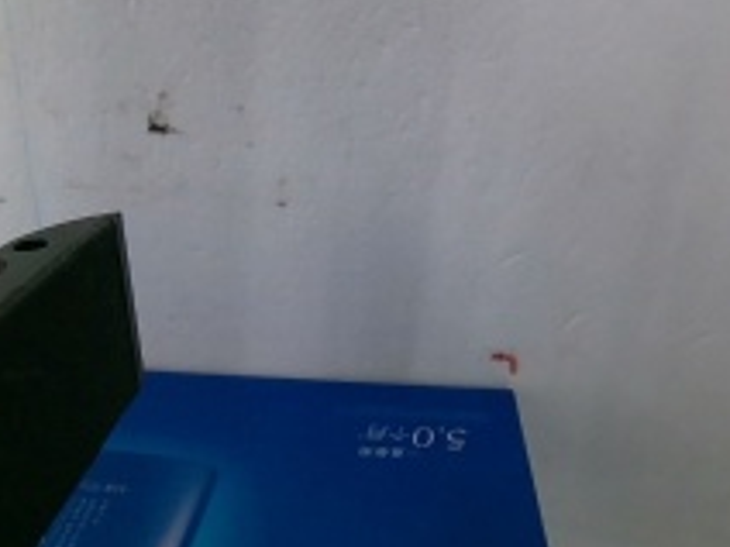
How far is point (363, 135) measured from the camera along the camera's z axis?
224mm

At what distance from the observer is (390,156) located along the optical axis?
227 mm

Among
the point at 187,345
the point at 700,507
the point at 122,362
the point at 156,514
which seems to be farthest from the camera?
the point at 700,507

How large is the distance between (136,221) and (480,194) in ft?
0.354

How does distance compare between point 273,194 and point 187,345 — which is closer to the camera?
point 273,194

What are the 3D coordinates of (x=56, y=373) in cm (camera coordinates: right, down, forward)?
(-3.3, 1.0, 8.3)

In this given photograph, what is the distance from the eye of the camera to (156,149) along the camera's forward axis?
22.8 centimetres

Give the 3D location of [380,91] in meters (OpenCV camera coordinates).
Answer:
(0.005, -0.054, 0.218)

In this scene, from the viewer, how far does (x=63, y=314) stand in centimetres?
8.4

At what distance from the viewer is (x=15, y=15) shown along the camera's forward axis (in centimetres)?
21.3

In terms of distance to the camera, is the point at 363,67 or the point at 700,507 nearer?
the point at 363,67

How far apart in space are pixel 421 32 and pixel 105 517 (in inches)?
6.16

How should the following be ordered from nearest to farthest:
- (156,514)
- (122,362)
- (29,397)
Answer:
(29,397) → (122,362) → (156,514)

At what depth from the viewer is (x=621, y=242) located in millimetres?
236

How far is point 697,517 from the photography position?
0.932 feet

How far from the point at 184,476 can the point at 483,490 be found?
0.085 m

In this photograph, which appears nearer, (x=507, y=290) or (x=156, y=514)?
(x=156, y=514)

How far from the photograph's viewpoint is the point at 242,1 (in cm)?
20.9

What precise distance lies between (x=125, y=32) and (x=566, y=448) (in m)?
0.202

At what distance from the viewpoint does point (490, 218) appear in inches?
9.20

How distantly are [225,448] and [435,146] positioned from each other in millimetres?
110

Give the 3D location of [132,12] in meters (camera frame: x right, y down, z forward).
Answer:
(-0.065, -0.074, 0.211)

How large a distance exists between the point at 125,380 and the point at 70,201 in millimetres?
154
